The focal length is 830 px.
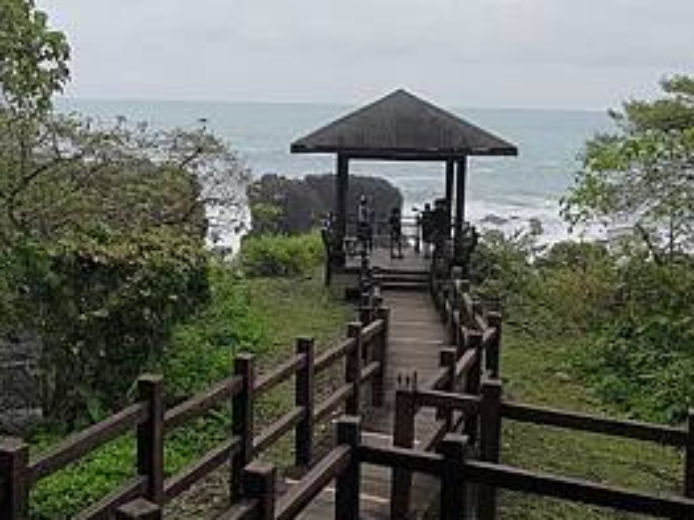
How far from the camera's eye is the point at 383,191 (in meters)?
32.2

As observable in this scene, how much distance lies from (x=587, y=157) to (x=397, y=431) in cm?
884

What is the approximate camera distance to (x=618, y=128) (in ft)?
46.1

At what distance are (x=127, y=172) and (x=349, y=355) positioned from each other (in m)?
6.48

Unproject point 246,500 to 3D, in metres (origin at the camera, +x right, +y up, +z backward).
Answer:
(-0.38, -0.89, -3.13)

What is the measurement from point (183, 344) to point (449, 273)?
4.77m

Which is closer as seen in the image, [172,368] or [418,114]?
[172,368]

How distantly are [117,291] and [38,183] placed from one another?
3264mm

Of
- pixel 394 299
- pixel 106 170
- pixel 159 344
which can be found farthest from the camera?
pixel 394 299

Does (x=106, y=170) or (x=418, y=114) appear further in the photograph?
(x=418, y=114)

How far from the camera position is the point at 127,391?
855cm

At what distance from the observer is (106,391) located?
8.51 m

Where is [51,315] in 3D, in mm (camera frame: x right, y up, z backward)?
(-3015, -556, -8228)

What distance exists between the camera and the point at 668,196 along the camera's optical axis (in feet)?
37.6

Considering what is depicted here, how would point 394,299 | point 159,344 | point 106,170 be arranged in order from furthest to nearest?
1. point 394,299
2. point 106,170
3. point 159,344

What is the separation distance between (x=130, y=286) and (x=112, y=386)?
4.08 feet

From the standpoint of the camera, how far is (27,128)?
33.3 ft

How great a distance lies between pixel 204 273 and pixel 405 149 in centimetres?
534

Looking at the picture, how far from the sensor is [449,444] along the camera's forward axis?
12.2 feet

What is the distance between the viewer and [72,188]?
1068 centimetres

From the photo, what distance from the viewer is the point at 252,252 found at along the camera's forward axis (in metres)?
18.9

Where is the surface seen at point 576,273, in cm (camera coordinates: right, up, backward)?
(376, -19, -1414)
